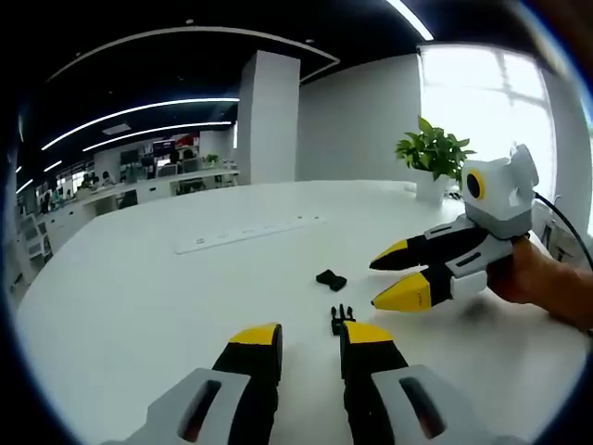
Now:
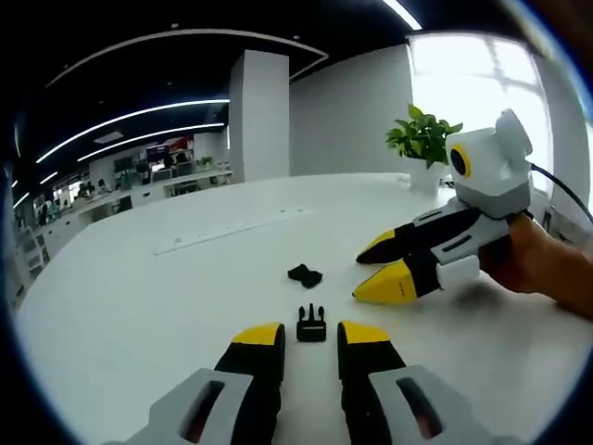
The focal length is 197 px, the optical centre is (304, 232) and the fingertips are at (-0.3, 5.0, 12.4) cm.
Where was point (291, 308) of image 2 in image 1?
[322, 308]
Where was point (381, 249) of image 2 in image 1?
[393, 259]
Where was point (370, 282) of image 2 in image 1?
[390, 291]
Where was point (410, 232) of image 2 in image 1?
[422, 244]
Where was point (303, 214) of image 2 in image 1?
[319, 221]
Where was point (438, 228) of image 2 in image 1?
[448, 242]
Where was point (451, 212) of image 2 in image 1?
[460, 229]
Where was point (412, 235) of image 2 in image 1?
[424, 248]
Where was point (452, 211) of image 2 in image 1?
[461, 228]
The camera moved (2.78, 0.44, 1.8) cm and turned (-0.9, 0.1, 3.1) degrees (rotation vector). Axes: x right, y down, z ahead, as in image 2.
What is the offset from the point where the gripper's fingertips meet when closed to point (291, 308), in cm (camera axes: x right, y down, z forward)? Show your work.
Match in image 1: (322, 308)
Lens distortion: small
Corrected for the turn = (322, 308) rotated by (0.9, -0.1, -3.1) degrees = (326, 303)
Disparity in x = 326 - 291 = 35 px
Pixels from centre = 326 - 304 = 22 px
Depth = (focal length * move right - pixels from centre * move ahead) / disparity = (197 * 2.78 - 22 * 1.8) / 35 = (547.66 - 39.6) / 35 = 508.06 / 35 = 14.5 cm
Right of the camera ~ -1.1 cm
Down from the camera ~ 5.9 cm
Offset = (right, down, depth) - fingertips = (-1.1, 5.9, 14.5) - (-0.3, 5.0, 12.4) = (-0.8, 0.9, 2.1) cm
Between the fingers? no
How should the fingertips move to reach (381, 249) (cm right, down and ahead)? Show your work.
Match in image 1: (393, 259)
Lens distortion: too large to triangulate
Estimated depth ~ 18.2 cm
Right of the camera ~ 7.5 cm
Down from the camera ~ 1.7 cm
Offset = (right, down, depth) - fingertips = (7.5, 1.7, 18.2) - (-0.3, 5.0, 12.4) = (7.8, -3.3, 5.8) cm
Between the fingers? no
